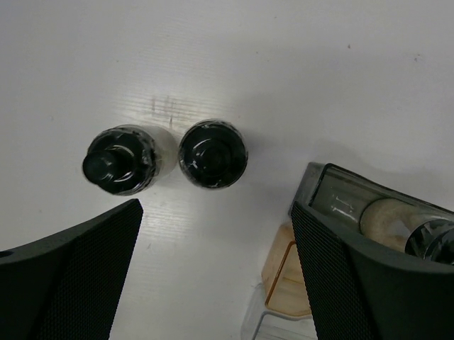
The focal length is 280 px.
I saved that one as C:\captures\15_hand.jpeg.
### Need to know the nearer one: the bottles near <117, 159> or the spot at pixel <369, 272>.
spot at pixel <369, 272>

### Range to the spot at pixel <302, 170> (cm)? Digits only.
33.1

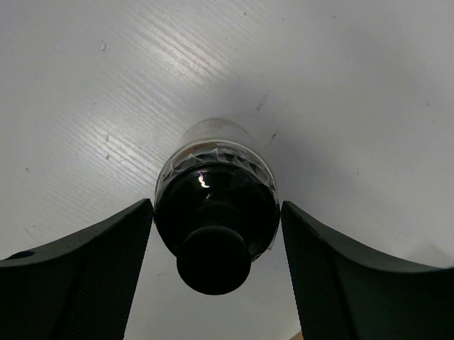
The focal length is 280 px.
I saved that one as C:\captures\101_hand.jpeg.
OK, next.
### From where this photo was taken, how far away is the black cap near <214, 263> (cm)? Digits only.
9.5

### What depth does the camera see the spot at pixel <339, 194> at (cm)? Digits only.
23.2

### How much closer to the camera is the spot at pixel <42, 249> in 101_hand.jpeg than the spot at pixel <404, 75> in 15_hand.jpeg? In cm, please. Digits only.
23.3

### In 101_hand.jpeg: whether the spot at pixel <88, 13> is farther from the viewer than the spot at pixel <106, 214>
No.

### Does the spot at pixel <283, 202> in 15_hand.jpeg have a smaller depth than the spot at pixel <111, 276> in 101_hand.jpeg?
No.

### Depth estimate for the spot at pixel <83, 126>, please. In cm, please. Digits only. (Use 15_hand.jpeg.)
32.2

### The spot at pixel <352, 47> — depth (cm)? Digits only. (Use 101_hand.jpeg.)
19.9

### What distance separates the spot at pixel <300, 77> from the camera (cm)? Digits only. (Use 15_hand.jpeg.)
31.6

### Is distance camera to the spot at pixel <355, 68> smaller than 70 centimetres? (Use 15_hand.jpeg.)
Yes.

